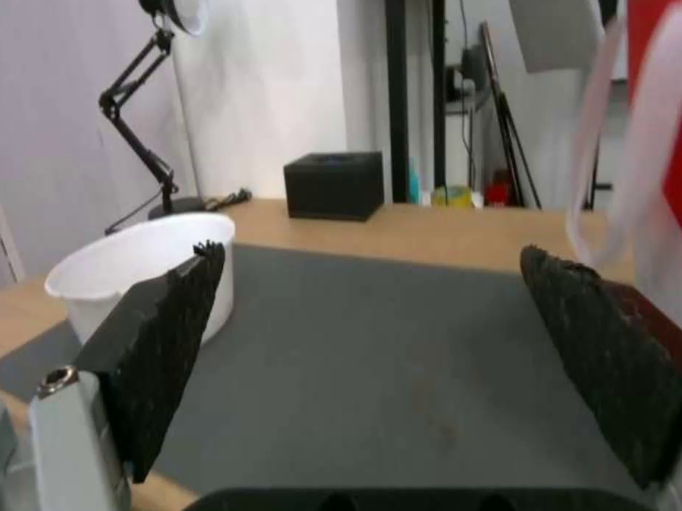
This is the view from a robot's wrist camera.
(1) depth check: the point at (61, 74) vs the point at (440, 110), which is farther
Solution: the point at (440, 110)
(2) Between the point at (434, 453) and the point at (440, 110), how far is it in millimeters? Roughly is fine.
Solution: approximately 1281 mm
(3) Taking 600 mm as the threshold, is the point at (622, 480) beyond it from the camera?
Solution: no
